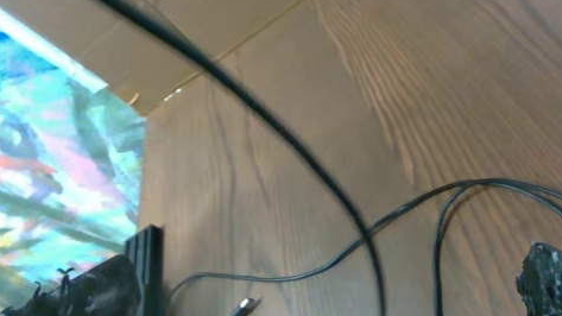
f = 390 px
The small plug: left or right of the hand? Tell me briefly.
Looks like left.
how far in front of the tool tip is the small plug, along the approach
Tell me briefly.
265 mm.
